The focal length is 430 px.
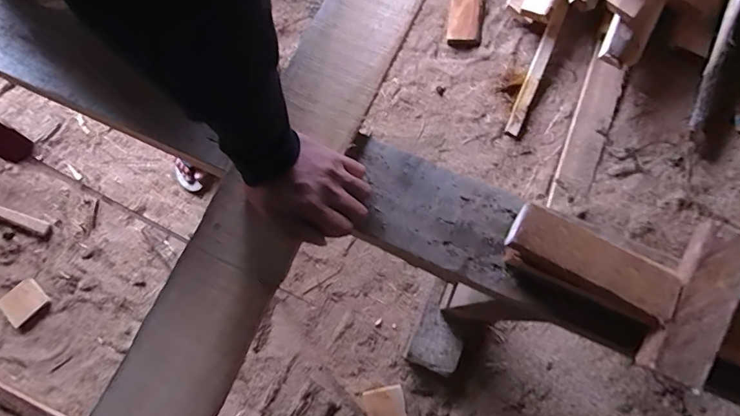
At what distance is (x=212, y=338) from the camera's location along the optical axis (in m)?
0.425

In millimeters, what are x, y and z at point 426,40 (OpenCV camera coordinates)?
(175, -520, 1331)

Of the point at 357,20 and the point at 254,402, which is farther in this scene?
the point at 254,402

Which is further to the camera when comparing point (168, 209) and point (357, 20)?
point (168, 209)

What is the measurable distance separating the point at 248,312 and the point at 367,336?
2.470 feet

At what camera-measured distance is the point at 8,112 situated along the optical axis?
1251 mm

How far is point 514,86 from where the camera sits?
1.270 meters

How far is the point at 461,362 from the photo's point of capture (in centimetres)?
111.6

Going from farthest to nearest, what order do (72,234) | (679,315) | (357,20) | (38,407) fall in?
(72,234)
(38,407)
(357,20)
(679,315)

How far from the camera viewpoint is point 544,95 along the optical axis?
127.0cm

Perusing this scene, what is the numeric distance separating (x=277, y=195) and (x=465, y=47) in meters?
1.077

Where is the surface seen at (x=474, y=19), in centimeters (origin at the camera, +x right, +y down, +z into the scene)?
(31.9, -57.8, 131.7)

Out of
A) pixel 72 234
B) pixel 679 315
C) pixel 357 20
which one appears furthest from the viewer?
pixel 72 234

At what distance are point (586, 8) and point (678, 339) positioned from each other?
1163mm

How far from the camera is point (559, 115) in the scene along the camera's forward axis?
1.258 meters

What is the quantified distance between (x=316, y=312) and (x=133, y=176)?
2.171 feet

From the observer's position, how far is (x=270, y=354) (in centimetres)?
112.1

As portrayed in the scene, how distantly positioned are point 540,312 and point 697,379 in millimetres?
132

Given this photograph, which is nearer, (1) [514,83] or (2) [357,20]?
(2) [357,20]

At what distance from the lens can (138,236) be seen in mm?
1192

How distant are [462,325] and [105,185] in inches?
42.33

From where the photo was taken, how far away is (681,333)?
366 mm

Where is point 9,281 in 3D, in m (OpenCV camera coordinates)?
(-0.992, 0.201, 1.162)
